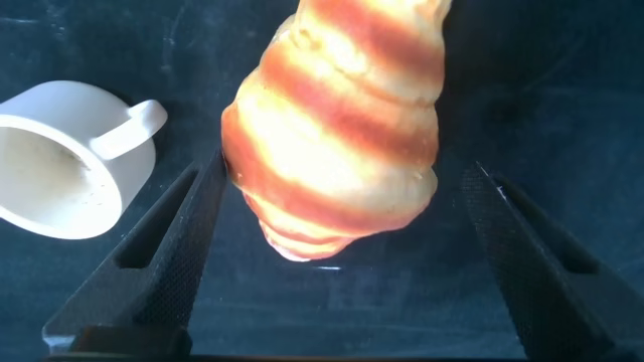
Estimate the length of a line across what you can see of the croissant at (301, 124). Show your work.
Actual span ≈ 6.8 cm
Opposite edges: (221, 119), (438, 135)
Span in the image = √((438 - 221)² + (135 - 119)²) = 218 px
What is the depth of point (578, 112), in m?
0.134
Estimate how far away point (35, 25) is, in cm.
11.4
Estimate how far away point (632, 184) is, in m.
0.155
